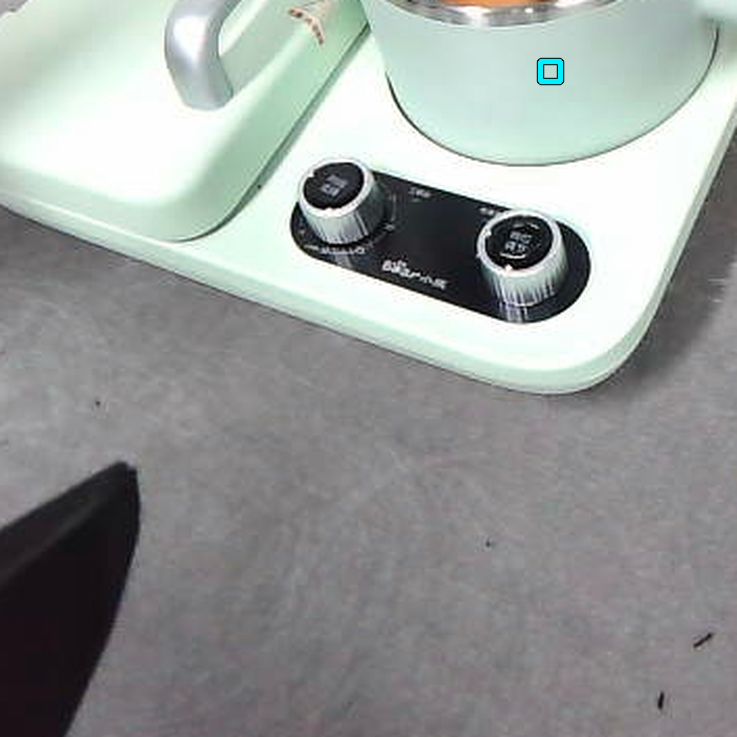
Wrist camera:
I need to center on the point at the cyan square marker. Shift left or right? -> right
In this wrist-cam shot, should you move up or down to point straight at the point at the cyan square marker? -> up
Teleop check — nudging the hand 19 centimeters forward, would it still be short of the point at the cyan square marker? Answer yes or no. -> yes
